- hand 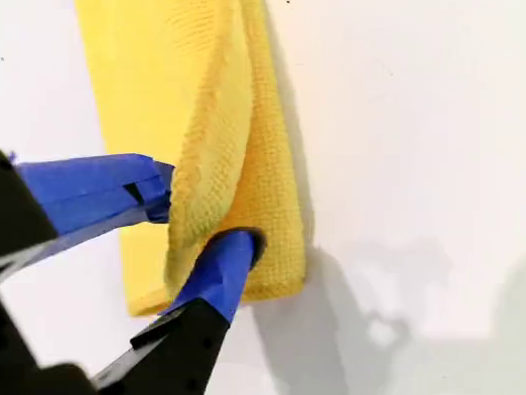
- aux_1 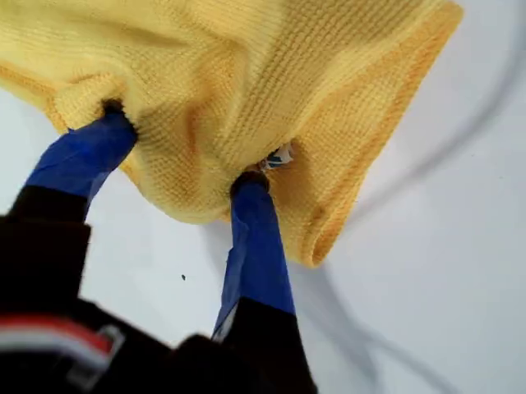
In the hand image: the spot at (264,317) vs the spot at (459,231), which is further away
spot at (264,317)

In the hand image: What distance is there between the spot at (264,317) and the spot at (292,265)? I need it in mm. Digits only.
37

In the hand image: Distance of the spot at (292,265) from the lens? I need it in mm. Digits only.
158

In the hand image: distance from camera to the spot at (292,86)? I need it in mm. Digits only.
170

